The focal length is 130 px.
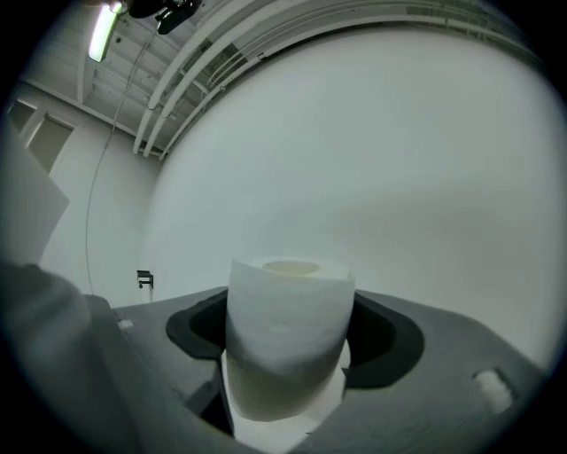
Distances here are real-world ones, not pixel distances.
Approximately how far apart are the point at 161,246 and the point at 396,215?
3.218 ft

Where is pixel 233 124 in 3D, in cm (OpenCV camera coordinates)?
(-21.9, -42.3, 46.8)

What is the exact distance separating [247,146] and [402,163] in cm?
38.2

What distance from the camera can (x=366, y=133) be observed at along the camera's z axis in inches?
7.70

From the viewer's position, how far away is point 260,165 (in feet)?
1.002

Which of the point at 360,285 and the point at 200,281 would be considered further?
the point at 200,281

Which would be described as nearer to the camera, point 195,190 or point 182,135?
point 195,190

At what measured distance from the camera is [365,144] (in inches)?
7.61

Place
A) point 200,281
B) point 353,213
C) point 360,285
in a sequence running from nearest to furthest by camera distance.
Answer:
1. point 360,285
2. point 353,213
3. point 200,281

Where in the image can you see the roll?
(289, 341)

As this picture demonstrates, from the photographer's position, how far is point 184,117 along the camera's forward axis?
1.249m

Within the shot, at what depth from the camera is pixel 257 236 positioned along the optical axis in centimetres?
25.9

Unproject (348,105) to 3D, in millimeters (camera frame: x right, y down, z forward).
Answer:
(142, -267, 225)

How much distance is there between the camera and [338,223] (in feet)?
0.625

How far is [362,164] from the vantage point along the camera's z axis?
19.0cm

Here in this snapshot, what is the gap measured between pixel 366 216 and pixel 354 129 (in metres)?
0.177

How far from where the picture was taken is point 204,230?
1.209 ft

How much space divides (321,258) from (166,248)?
0.759 meters
